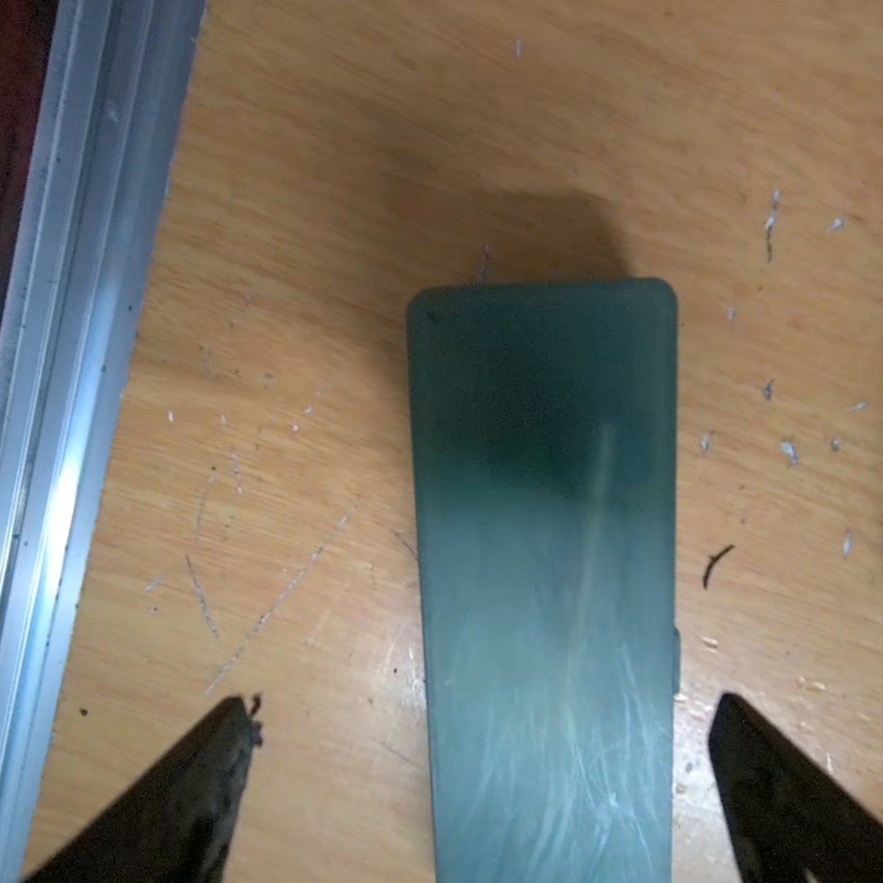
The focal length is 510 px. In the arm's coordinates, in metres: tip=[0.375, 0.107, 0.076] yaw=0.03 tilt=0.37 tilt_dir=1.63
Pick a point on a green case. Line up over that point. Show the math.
Green case: at (569, 648)
Spot straight below the gripper: (469, 577)
Gap right in the picture ≈ 0.024 m
Gap up in the picture ≈ 0.001 m
Picture right, in the arm's axes = (cos(yaw), sin(yaw)) = (cos(0.03), sin(0.03)) = (1.000, 0.030)
Picture up, in the arm's axes = (-sin(yaw), cos(yaw)) = (-0.030, 1.000)
Move = gap right × picture right + gap up × picture up = 0.024 × (1.000, 0.030) + 0.001 × (-0.030, 1.000) = (0.024, 0.002) m
Target = tip + move = (0.375, 0.107) + (0.024, 0.002) = (0.399, 0.109) m
Length of the move = √(0.024² + 0.002²) = 0.024 m
Lined up before moving (within 0.02 m)? 0.024 ≥ 0.02, so no
